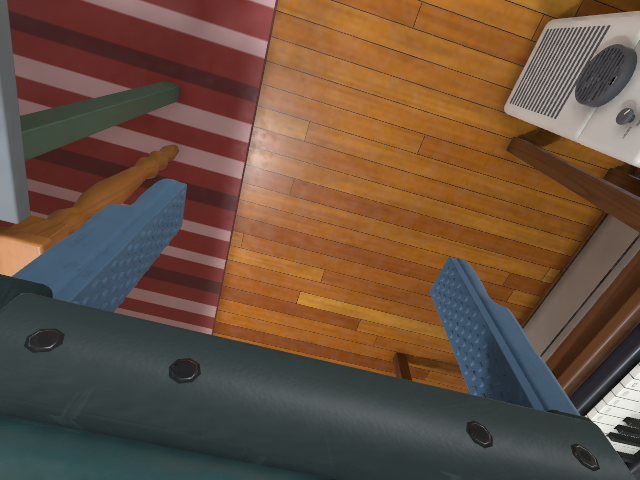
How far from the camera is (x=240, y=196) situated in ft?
4.223

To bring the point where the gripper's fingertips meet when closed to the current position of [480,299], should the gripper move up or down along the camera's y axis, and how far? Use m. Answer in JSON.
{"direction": "down", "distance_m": 0.021}

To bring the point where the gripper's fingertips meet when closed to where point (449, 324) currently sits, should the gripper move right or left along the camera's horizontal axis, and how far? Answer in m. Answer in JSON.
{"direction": "right", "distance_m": 0.051}

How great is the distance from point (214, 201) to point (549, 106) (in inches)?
41.05

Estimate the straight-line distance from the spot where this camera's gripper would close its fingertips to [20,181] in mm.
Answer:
536

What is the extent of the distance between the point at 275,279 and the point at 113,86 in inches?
33.53

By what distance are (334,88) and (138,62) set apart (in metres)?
0.591

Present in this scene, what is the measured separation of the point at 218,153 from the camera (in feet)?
3.964

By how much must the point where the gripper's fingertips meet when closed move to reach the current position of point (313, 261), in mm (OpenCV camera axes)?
(-24, 83, 1258)

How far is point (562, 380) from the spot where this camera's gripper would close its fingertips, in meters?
0.800

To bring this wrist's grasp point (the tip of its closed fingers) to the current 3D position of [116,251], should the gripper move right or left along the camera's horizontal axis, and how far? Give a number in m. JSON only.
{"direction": "left", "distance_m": 0.052}

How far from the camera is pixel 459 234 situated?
1.340 m

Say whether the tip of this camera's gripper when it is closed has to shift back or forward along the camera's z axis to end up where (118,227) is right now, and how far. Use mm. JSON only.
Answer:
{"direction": "back", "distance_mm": 50}

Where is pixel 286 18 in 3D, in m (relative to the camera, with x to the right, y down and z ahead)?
(-0.095, -0.627, 1.024)

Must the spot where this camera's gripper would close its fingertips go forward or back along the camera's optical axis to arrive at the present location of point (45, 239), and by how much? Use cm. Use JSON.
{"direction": "forward", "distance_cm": 38.6}

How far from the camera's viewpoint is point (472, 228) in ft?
4.355

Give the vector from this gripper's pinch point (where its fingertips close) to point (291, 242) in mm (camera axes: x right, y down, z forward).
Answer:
(-107, 9, 1220)

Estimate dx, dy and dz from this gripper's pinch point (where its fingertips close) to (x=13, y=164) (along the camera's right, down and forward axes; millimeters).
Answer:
(-399, -99, 320)

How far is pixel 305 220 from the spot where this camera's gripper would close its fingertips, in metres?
1.178

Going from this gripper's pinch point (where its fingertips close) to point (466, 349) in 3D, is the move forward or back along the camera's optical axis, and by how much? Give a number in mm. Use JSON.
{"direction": "back", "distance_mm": 28}
